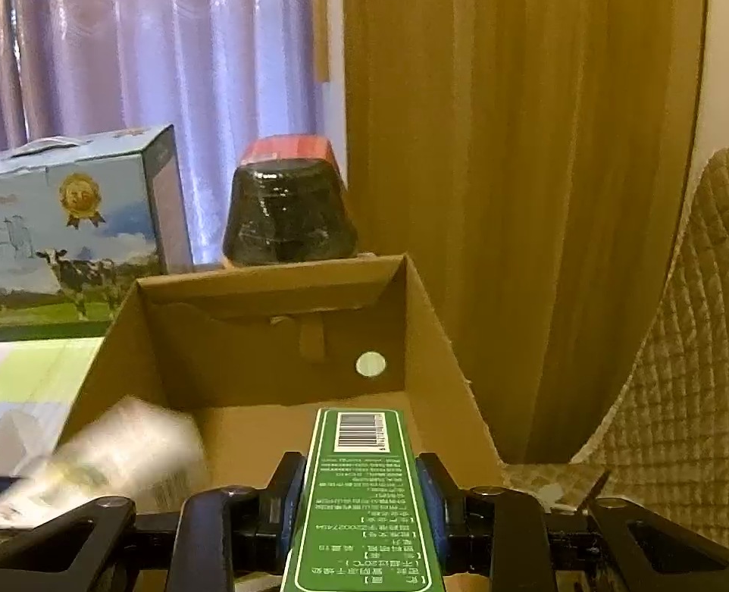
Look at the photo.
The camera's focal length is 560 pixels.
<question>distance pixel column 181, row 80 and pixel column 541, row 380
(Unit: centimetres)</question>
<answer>around 110.3 cm</answer>
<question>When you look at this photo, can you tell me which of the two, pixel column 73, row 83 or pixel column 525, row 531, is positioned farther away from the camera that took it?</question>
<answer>pixel column 73, row 83</answer>
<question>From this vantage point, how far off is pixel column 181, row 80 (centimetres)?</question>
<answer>around 131.9 cm</answer>
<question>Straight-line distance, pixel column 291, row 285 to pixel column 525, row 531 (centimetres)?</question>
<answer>around 35.0 cm</answer>
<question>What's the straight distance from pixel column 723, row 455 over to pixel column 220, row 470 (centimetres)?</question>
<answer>around 55.8 cm</answer>
